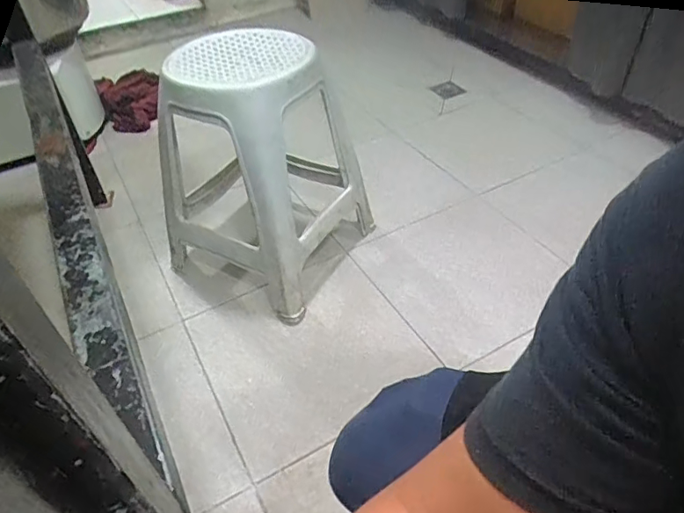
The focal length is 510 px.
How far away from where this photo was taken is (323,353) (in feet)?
3.188

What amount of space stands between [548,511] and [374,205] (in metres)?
1.062

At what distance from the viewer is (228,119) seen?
0.818 metres

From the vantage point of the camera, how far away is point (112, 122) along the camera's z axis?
1648 mm

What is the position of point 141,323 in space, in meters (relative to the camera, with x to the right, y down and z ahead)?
(-0.414, 0.139, 1.049)

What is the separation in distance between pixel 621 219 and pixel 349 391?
74.0 cm

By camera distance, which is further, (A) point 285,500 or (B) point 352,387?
(B) point 352,387

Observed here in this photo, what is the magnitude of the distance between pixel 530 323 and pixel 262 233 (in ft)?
1.796

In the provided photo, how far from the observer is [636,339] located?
8.41 inches

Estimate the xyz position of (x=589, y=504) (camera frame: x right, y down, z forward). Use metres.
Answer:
(0.105, 0.106, 0.216)

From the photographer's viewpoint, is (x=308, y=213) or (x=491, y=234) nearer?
(x=491, y=234)

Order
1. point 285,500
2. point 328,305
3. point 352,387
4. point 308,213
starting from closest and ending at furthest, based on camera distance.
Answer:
point 285,500, point 352,387, point 328,305, point 308,213

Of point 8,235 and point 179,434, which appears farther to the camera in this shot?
point 8,235

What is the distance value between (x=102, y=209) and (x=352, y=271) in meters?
0.686

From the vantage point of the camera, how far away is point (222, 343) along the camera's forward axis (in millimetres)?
1014

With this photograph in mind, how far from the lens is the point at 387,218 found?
1251 mm

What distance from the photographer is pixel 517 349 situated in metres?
0.987

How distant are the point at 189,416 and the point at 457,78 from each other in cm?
138.3

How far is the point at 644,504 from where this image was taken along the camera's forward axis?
208mm

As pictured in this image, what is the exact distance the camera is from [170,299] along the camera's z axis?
1.096m

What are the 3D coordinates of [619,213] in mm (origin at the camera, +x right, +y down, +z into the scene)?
(130, -20, 238)

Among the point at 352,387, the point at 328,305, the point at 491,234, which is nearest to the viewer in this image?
the point at 352,387

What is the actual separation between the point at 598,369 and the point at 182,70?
2.755ft
